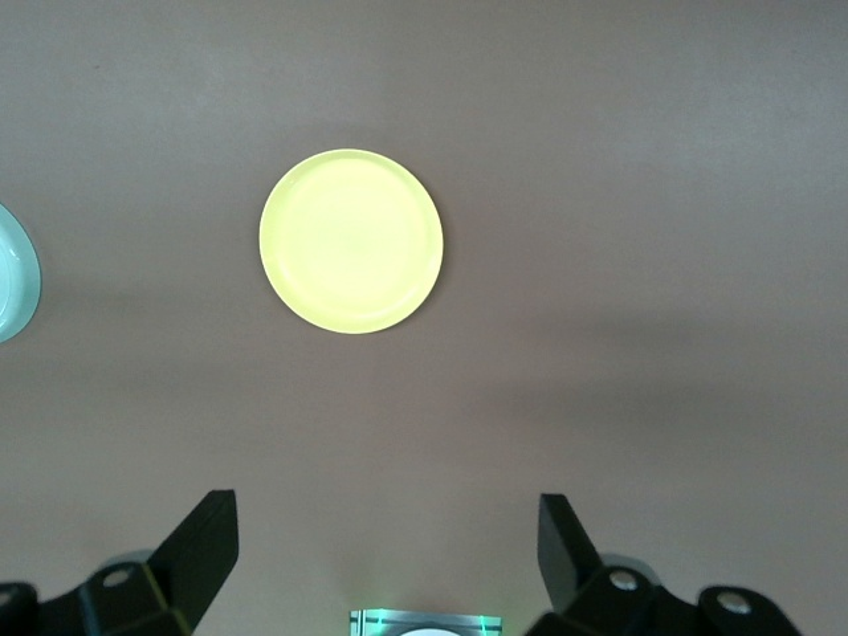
How far sideways must you move the gripper to be aligned with the yellow plate at <351, 244>?

2.5 inches to the left

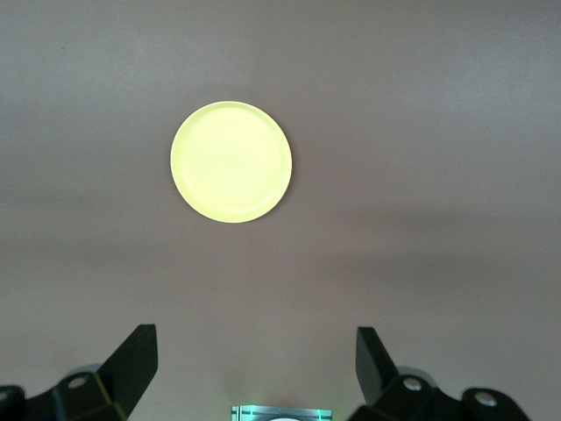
How far sideways must you move the gripper to be aligned with the yellow plate at <230, 151>?

2.6 inches to the left

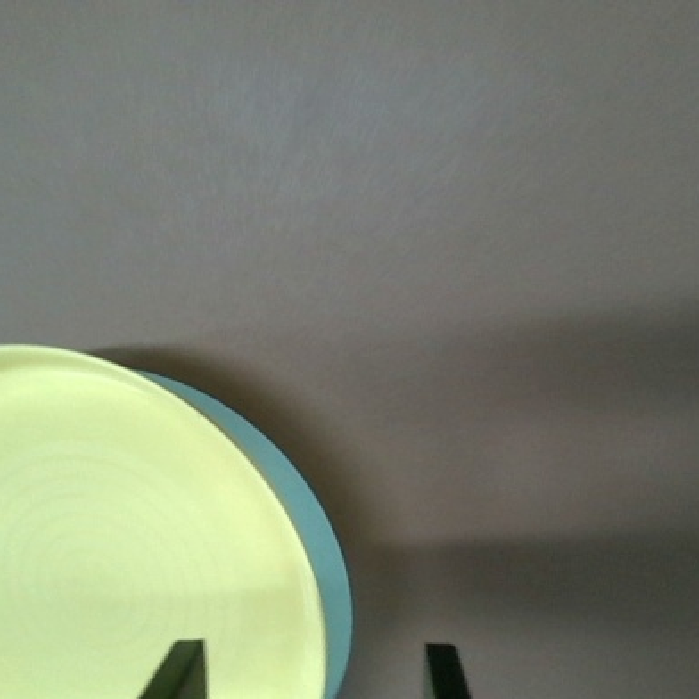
How far sideways must you move the gripper to be aligned with the yellow plate at <41, 521>?

4.4 inches to the left

